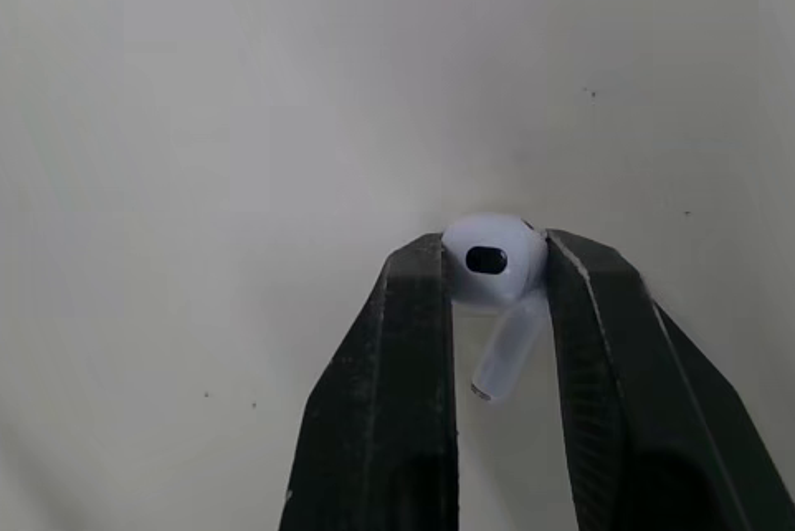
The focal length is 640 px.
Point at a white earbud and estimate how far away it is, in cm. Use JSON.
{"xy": [498, 252], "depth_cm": 9.7}
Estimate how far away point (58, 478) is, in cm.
12.6
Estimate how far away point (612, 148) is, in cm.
10.6
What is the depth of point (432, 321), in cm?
7.2
